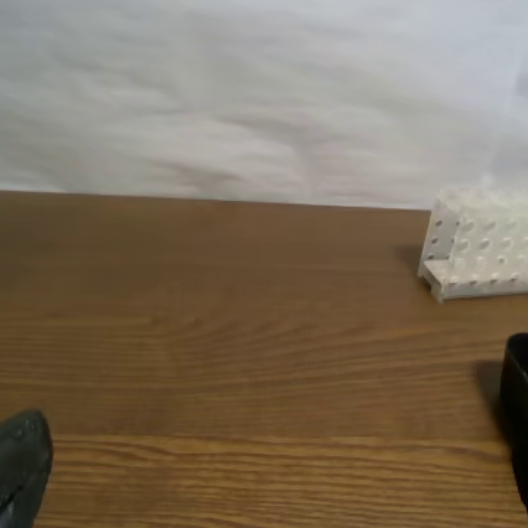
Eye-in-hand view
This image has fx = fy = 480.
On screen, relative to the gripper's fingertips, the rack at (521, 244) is higher.
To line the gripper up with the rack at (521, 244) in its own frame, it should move 217 mm to the right and 104 mm down.
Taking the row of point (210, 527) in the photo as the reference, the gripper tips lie above it.
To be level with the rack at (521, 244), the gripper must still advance 342 mm.
